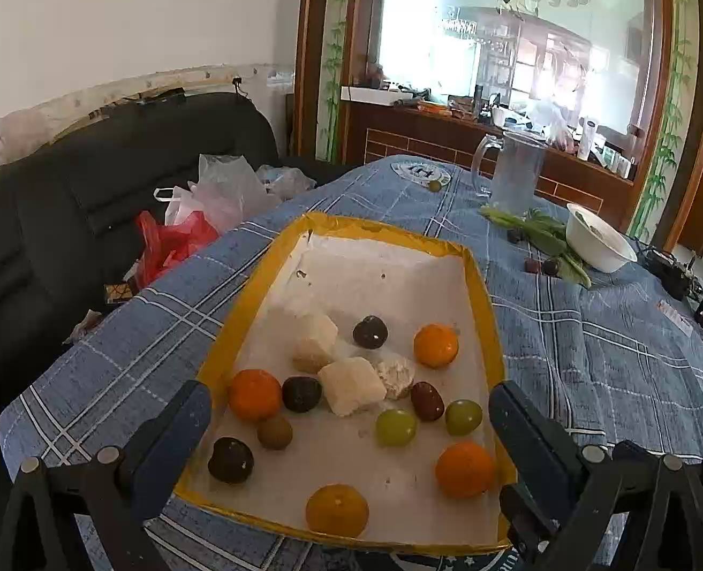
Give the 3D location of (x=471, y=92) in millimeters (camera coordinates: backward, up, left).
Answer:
(-1093, 772, -480)

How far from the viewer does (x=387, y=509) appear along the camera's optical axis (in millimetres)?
154

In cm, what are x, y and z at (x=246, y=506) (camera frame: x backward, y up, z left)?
(-14.7, -12.3, 5.9)

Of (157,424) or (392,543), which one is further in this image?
(392,543)

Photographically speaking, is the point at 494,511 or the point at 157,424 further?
the point at 494,511

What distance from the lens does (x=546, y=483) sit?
2.47 inches

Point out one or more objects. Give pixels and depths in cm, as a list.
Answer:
- yellow-rimmed tray (482,301): 27.1 cm

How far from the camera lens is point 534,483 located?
6.8 centimetres

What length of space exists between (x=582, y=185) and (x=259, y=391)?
120.3 cm

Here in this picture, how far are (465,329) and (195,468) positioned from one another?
239 millimetres

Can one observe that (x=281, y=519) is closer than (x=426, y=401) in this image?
Yes

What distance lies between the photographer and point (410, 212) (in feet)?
1.537

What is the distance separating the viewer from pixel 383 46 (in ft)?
3.913

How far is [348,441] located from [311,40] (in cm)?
154.5

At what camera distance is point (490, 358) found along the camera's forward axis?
229mm

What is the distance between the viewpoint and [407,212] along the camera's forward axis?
0.468 meters

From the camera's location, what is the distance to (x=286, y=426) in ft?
0.584

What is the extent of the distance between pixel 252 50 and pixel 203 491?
164.2 cm
